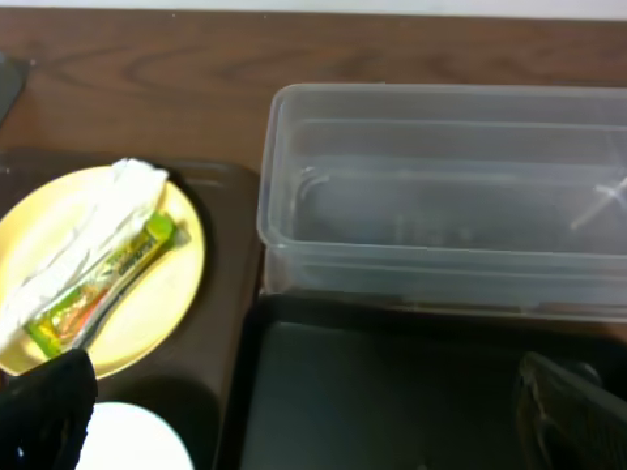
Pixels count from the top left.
Which object has the greater depth, the point at (x=174, y=122) or the sachet located at (x=103, y=277)?
Options: the point at (x=174, y=122) | the sachet located at (x=103, y=277)
Answer: the point at (x=174, y=122)
Check whether the distance from the camera to the point at (x=175, y=159) exceeds 17 centimetres.
Options: No | Yes
Answer: Yes
Depth-wise, the point at (x=26, y=308) or the yellow plate located at (x=8, y=266): which comes first?
Options: the yellow plate located at (x=8, y=266) | the point at (x=26, y=308)
Answer: the point at (x=26, y=308)
In this image, is the point at (x=566, y=233) over 62 centimetres away from the camera?
Options: No | Yes
Answer: No
Could you check which is nearer to the camera, the point at (x=131, y=114) or the point at (x=487, y=141)?
Options: the point at (x=487, y=141) | the point at (x=131, y=114)
Answer: the point at (x=487, y=141)
Quick one: depth of the point at (x=179, y=298)?
Options: 33 centimetres | 19 centimetres
Answer: 33 centimetres
Could you tell me how far apart the point at (x=487, y=141) and the sachet located at (x=103, y=277) really are?
Options: 46 centimetres | 32 centimetres
Answer: 32 centimetres
How far apart are the yellow plate located at (x=8, y=266) and the point at (x=179, y=298) in real space, point to point?
Options: 28 centimetres | 15 centimetres
Answer: 15 centimetres
